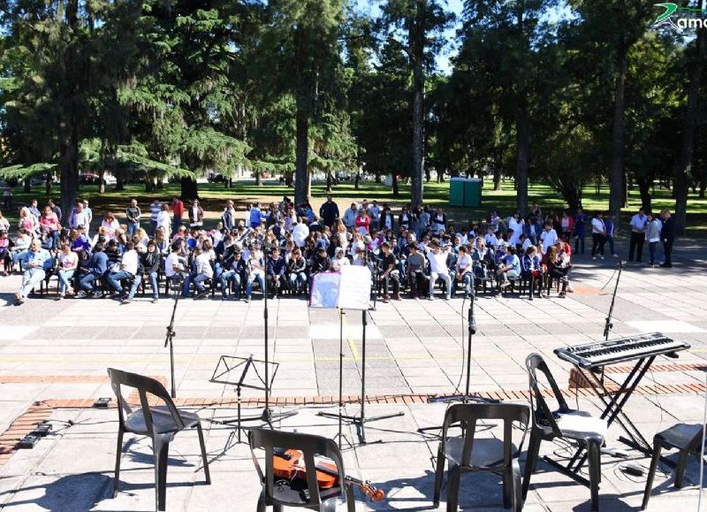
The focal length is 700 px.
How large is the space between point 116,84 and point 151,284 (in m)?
15.9

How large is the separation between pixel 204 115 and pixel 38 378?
96.1ft

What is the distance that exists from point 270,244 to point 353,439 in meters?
9.60

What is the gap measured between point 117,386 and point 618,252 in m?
21.6

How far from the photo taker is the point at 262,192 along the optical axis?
184ft

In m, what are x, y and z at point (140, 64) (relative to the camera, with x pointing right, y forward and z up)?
(-8.71, 28.73, 7.83)

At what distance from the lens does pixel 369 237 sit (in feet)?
60.3

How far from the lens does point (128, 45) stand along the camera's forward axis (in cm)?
2783

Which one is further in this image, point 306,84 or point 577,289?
point 306,84

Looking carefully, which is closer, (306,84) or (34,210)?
(34,210)

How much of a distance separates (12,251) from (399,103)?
84.8 ft

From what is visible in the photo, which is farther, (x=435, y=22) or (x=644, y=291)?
(x=435, y=22)

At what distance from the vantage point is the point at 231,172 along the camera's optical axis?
3541 cm

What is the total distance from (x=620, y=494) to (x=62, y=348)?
852cm

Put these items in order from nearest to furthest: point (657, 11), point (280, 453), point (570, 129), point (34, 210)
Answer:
point (280, 453), point (34, 210), point (657, 11), point (570, 129)

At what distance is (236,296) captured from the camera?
15703mm

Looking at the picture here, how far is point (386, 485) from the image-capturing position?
626 centimetres

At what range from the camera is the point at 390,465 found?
6.68 meters

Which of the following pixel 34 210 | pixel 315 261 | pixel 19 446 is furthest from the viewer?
pixel 34 210

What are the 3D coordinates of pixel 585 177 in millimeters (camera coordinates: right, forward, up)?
(11274, 34219, 3822)

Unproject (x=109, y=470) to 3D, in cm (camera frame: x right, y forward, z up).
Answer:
(-226, 650, -198)

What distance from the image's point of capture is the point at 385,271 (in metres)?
15.7

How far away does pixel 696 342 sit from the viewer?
12031mm
